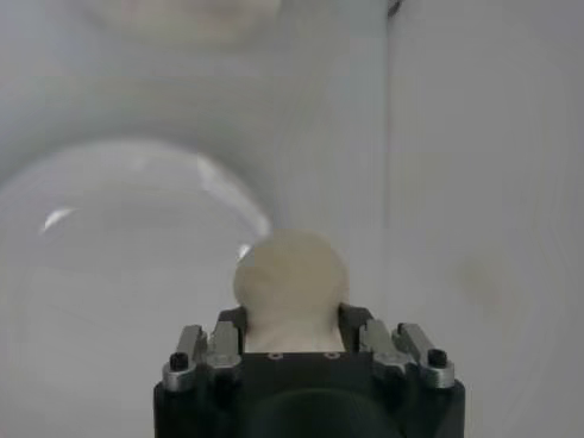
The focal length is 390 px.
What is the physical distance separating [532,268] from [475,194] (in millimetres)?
97

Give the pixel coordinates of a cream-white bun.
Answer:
[289, 276]

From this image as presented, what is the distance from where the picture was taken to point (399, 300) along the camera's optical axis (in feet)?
1.750

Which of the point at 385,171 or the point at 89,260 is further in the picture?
the point at 385,171

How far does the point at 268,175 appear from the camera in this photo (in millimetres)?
465

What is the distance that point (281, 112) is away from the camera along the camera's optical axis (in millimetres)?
474

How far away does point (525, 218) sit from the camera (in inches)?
15.44

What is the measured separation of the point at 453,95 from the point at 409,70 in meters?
0.086

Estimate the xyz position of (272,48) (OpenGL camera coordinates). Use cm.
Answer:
(-2.3, 20.4, -47.0)

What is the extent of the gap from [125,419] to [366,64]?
51.1cm

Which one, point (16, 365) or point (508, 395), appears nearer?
point (16, 365)

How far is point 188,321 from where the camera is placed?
413 mm

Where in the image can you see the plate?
(71, 310)

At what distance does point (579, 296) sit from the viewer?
1.147 feet

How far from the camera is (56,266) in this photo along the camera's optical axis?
35.4 centimetres

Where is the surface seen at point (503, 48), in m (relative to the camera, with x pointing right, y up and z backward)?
(0.220, 0.178, -0.417)

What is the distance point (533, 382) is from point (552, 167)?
0.676 ft

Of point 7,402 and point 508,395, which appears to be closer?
point 7,402

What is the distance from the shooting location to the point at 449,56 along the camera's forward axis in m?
0.474
